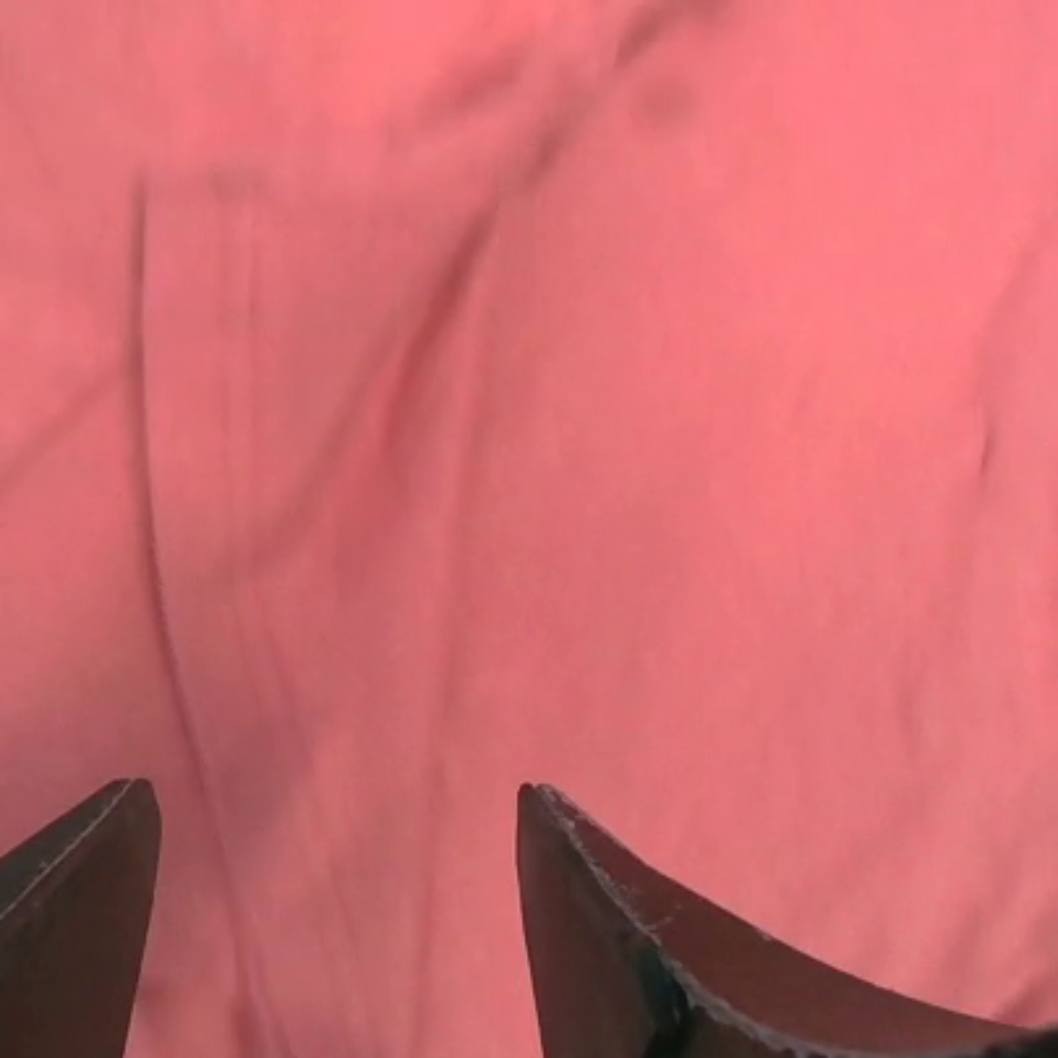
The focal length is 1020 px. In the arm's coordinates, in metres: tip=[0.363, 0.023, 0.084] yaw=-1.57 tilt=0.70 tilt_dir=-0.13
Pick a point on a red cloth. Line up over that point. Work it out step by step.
Red cloth: at (340, 419)
Where the gripper would land: (309, 699)
Gap right in the image ≈ 0.007 m
Gap up in the image ≈ 0.059 m
Image right, in the arm's axes = (cos(yaw), sin(yaw)) = (cos(-1.57), sin(-1.57)) = (0.001, -1.000)
Image up, in the arm's axes = (-sin(yaw), cos(yaw)) = (1.000, 0.001)
Move = gap right × image right + gap up × image up = 0.007 × (0.001, -1.000) + 0.059 × (1.000, 0.001) = (0.059, -0.007) m
Goal = tip + move = (0.363, 0.023) + (0.059, -0.007) = (0.422, 0.016) m
Distance to move = √(0.059² + (-0.007)²) = 0.059 m
Already lined up (within 0.02 m)? 0.059 ≥ 0.02, so no
